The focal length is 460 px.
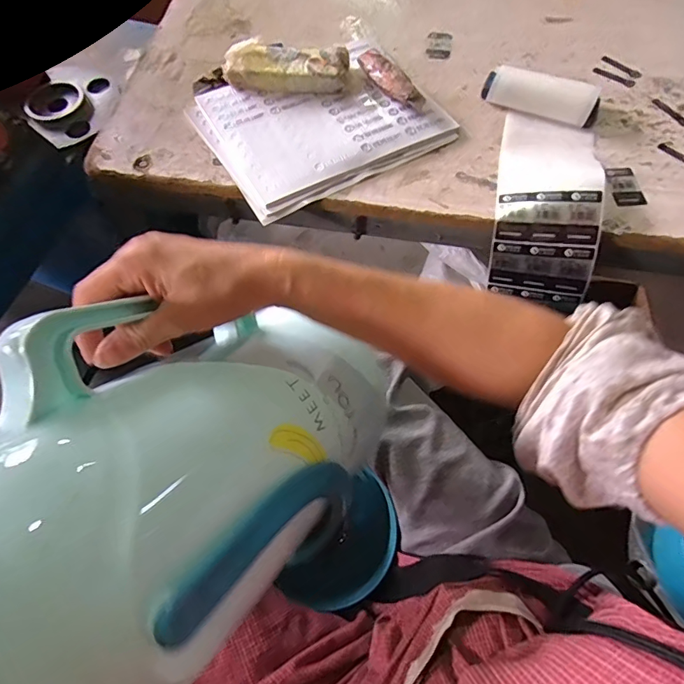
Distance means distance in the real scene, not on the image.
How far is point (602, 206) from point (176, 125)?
0.483 meters

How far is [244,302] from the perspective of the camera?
262 mm

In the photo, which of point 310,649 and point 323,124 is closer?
point 310,649

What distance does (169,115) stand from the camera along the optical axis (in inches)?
21.76

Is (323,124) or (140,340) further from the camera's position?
(323,124)

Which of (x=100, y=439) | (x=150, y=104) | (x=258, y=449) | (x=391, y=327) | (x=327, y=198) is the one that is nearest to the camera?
(x=100, y=439)

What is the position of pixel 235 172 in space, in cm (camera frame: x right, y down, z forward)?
(-11.6, -18.6, 49.9)

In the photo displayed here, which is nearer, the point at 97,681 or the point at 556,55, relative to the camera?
the point at 97,681

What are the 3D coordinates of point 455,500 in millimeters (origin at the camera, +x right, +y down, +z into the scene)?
(107, 149, 430)

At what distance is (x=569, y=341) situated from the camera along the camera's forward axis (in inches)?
10.71

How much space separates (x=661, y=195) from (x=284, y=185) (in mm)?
411

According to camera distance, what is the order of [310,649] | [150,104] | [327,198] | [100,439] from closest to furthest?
[100,439]
[310,649]
[327,198]
[150,104]

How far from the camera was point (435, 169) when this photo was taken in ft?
1.685

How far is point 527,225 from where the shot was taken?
474 mm

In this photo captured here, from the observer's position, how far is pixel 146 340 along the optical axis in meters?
0.256

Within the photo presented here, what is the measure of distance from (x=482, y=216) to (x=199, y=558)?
42.3cm

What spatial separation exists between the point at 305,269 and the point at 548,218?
1.056 feet

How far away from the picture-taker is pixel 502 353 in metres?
0.278

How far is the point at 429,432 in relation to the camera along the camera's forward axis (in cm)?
45.4

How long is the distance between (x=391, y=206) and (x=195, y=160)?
230 mm

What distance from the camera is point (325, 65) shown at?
0.543m

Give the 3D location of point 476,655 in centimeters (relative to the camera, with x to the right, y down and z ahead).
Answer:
(9.8, 22.8, 33.2)

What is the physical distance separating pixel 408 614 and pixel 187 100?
2.003ft
